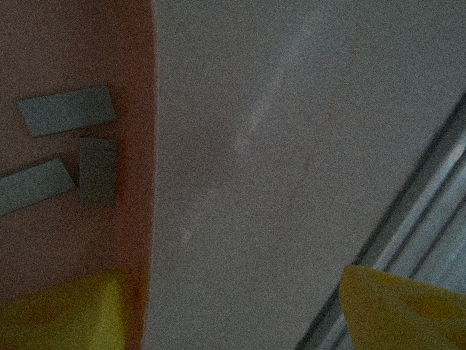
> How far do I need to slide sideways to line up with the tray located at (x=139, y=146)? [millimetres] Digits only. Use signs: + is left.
38
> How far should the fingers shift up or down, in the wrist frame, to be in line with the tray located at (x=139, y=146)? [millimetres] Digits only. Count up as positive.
35
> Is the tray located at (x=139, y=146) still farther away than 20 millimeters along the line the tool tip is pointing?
yes
